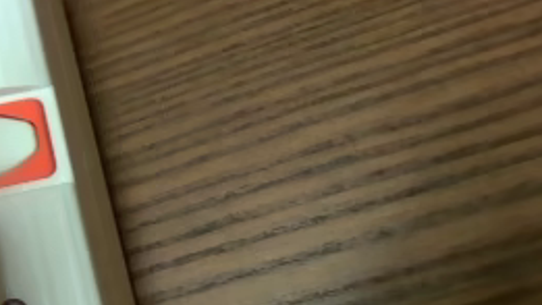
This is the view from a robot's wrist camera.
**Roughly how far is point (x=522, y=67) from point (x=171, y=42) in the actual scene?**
Approximately 6.8 cm.

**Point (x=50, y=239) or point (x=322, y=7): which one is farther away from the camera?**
My answer is point (x=322, y=7).

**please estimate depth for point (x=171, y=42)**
Close to 14.2 cm.

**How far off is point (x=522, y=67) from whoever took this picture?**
Point (x=522, y=67) sits about 13.0 cm away.

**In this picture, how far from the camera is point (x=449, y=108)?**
13.0 cm.

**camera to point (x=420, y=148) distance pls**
Estimated at 12.8 cm.

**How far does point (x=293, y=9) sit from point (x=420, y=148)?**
Around 3.8 cm.

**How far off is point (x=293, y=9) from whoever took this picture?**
Roughly 14.0 cm from the viewpoint.

